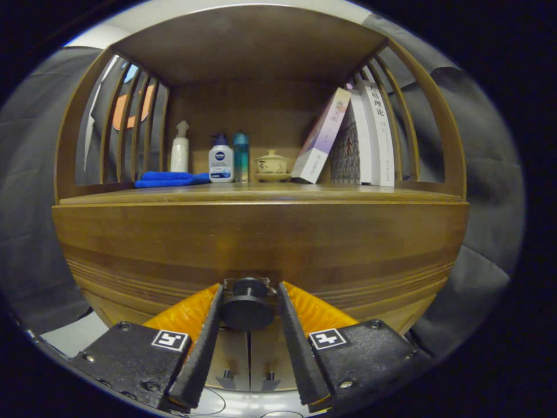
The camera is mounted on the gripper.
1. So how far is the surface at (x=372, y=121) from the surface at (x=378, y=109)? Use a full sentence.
Measured point to point, the surface at (x=372, y=121) and the surface at (x=378, y=109) are 3.8 cm apart.
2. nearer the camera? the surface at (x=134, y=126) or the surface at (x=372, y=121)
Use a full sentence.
Weighing the surface at (x=134, y=126) against the surface at (x=372, y=121) for camera distance, the nearer is the surface at (x=372, y=121).
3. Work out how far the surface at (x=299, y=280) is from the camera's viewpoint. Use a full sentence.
The surface at (x=299, y=280) lies at roughly 15.3 cm from the camera.
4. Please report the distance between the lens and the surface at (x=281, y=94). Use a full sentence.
Along the camera's viewing axis, the surface at (x=281, y=94) is 45.7 cm out.
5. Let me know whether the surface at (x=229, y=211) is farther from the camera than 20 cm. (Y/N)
N
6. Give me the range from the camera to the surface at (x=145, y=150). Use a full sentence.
The distance between the lens and the surface at (x=145, y=150) is 39.8 cm.
